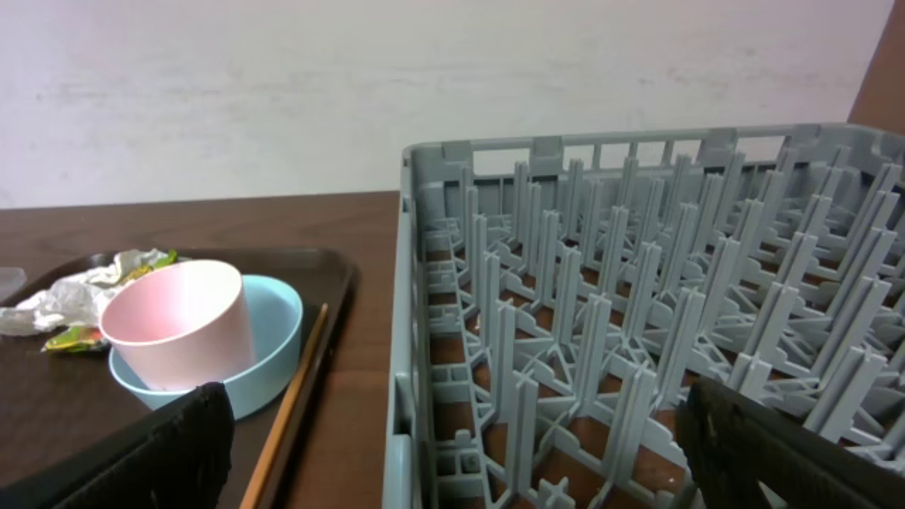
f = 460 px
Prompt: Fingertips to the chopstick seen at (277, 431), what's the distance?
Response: 0.217 m.

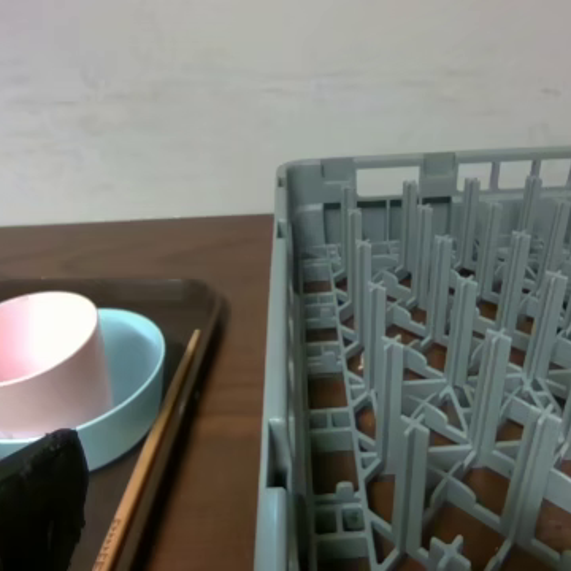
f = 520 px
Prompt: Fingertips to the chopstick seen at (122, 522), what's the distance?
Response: 0.208 m.

